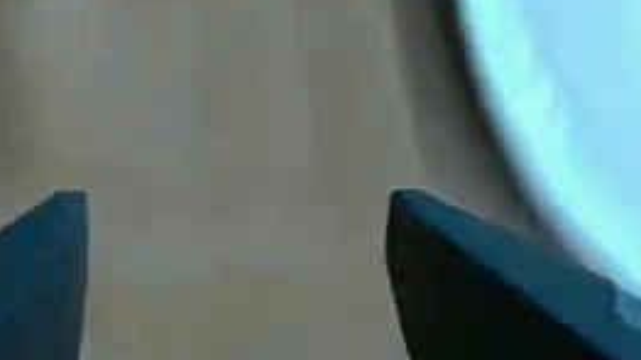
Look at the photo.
Operator: For this image, determine the depth of the surface at (x=507, y=243). (Unit: cm)
Robot: 9 cm
Operator: For this image, determine the depth of the surface at (x=500, y=246). (Unit: cm)
Robot: 9 cm
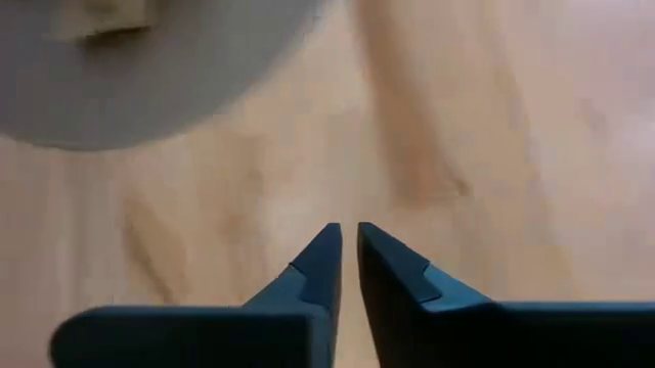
Operator: For this image, determine the depth of the surface at (x=544, y=157). (Unit: cm)
Robot: 20 cm
Operator: For this image, determine the depth of the surface at (x=448, y=233). (Unit: cm)
Robot: 20 cm
